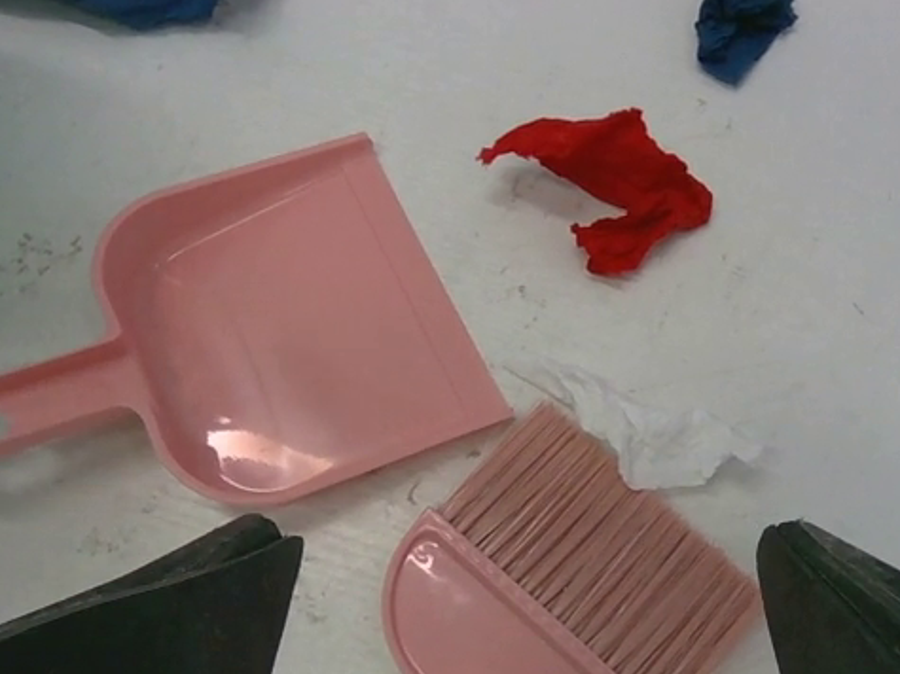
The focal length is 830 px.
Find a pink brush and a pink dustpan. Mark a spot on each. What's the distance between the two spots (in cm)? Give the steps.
Pink brush: pixel (571, 610), depth ≈ 31.2 cm
Pink dustpan: pixel (287, 353), depth ≈ 33.4 cm
Difference in the image plane ≈ 15.2 cm
Depth difference = 33.4 - 31.2 = 2.2 cm
Straight-line distance = √(difference in the image plane² + depth difference²) = √(15.2² + 2.2²) = 15.4 cm
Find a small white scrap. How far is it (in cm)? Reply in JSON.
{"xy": [671, 443], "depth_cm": 32.3}
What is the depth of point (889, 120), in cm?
38.4
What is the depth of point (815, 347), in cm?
34.9
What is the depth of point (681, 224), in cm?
35.2
